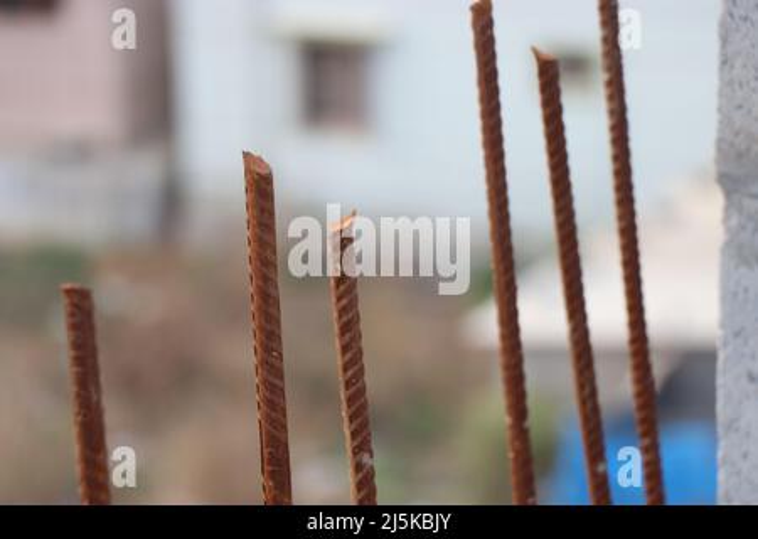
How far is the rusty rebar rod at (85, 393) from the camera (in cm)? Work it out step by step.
Endpoints: (77, 284), (97, 504)
Physical span ≈ 10.9 cm
Span in the image = √((97 - 77)² + (504 - 284)²) = 221 px
Focal length ≈ 3280 px
Distance = focal length × physical span / span in the image = 3280 × 10.9 / 221 = 161.8 cm
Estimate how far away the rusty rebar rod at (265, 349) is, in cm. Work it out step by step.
Endpoints: (256, 155), (276, 504)
Physical span ≈ 16.0 cm
Span in the image = √((276 - 256)² + (504 - 155)²) = 350 px
Distance = focal length × physical span / span in the image = 3280 × 16.0 / 350 = 149.9 cm
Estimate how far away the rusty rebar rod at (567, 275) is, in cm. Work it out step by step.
Endpoints: (544, 54), (601, 504)
Physical span ≈ 23.3 cm
Span in the image = √((601 - 544)² + (504 - 54)²) = 454 px
Distance = focal length × physical span / span in the image = 3280 × 23.3 / 454 = 168.3 cm
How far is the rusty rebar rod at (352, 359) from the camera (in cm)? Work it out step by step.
Endpoints: (341, 222), (363, 504)
Physical span ≈ 13.0 cm
Span in the image = √((363 - 341)² + (504 - 222)²) = 283 px
Distance = focal length × physical span / span in the image = 3280 × 13.0 / 283 = 150.7 cm
